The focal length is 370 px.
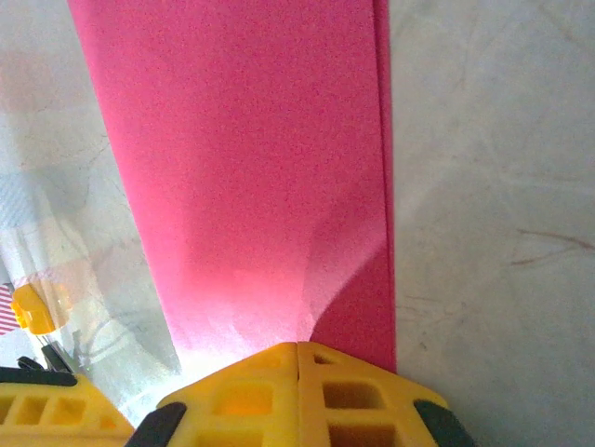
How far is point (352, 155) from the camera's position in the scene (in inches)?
2.52

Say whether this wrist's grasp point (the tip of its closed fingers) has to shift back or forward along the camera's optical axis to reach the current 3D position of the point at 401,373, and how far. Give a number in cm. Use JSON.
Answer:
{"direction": "back", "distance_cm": 2.0}

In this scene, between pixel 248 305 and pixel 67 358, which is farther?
pixel 67 358

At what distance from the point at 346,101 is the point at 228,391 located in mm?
58

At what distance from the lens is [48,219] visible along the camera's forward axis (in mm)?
240

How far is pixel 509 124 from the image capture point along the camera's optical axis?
0.047 m

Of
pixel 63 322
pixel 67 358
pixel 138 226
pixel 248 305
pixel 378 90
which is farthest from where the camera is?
pixel 67 358

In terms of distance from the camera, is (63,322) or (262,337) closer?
(262,337)

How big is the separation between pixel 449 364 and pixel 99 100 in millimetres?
134

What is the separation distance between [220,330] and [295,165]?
69mm

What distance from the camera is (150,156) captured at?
115mm

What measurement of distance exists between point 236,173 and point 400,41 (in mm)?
48

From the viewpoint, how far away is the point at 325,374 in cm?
7.2

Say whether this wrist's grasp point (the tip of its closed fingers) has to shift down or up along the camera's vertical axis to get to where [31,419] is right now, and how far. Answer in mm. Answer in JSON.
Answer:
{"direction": "down", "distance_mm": 37}

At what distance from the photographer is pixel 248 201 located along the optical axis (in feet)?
0.288

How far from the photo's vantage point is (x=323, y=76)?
0.063 meters

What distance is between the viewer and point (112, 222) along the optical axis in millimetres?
158

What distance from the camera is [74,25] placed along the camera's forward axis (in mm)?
123

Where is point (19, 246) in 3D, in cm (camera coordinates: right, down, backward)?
(-27.5, 2.1, -36.3)

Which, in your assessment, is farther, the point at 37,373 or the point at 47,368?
the point at 47,368

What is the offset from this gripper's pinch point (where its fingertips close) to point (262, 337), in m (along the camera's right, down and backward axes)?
(-0.010, -0.003, -0.011)

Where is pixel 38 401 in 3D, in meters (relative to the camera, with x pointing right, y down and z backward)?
(-0.097, 0.067, -0.138)

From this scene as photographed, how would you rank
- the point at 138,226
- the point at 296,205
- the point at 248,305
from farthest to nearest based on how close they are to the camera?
the point at 138,226 → the point at 248,305 → the point at 296,205

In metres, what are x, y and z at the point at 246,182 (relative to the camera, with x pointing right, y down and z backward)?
(-0.011, -0.010, -0.086)

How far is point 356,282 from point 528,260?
3.1 centimetres

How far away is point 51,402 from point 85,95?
116 millimetres

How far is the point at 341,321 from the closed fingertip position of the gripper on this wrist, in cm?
2.2
